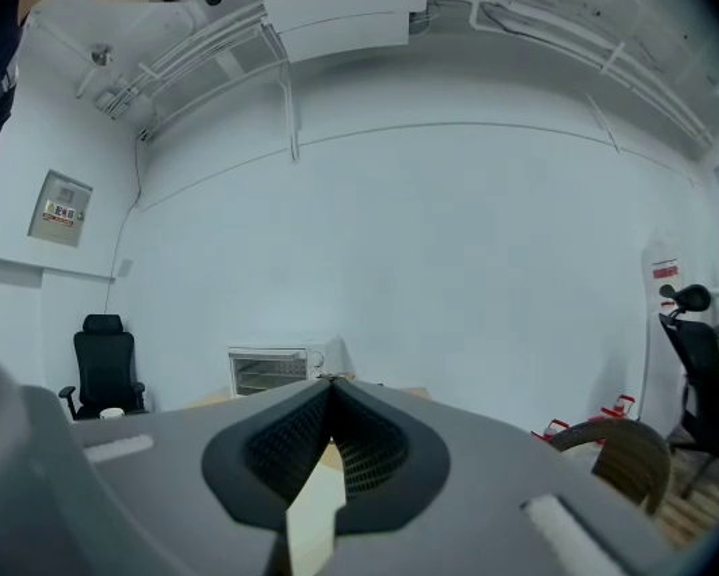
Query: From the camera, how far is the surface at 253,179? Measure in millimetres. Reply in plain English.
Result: The surface at 253,179 is at a depth of 1122 millimetres.
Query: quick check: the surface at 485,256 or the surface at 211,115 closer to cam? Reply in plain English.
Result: Looking at the surface at 485,256 and the surface at 211,115, the camera sits closer to the surface at 485,256.
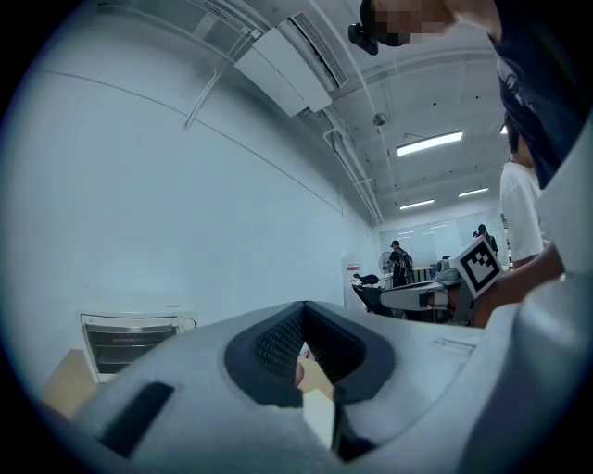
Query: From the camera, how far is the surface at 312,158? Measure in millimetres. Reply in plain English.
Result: The surface at 312,158 is at a depth of 2104 millimetres.
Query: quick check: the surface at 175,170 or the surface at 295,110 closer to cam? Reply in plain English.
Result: Looking at the surface at 175,170 and the surface at 295,110, the camera sits closer to the surface at 175,170.
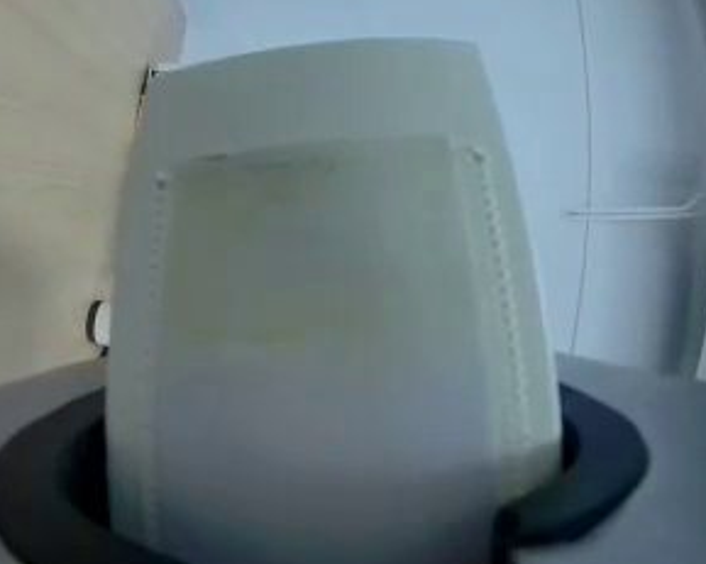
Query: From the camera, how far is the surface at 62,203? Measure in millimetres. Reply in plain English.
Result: The surface at 62,203 is at a depth of 363 millimetres.
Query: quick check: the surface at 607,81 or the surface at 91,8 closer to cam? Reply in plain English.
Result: Looking at the surface at 607,81 and the surface at 91,8, the camera sits closer to the surface at 91,8.
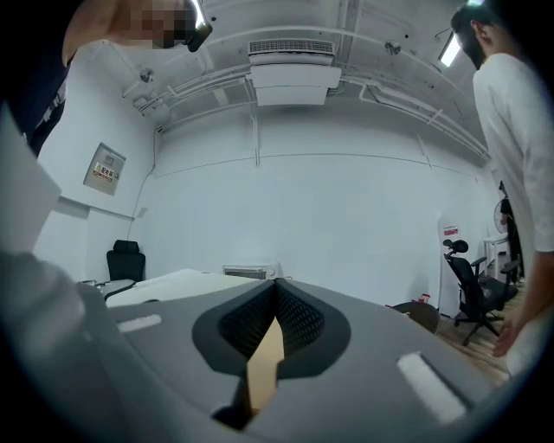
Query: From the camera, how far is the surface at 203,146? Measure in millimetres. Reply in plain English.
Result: The surface at 203,146 is at a depth of 1590 millimetres.
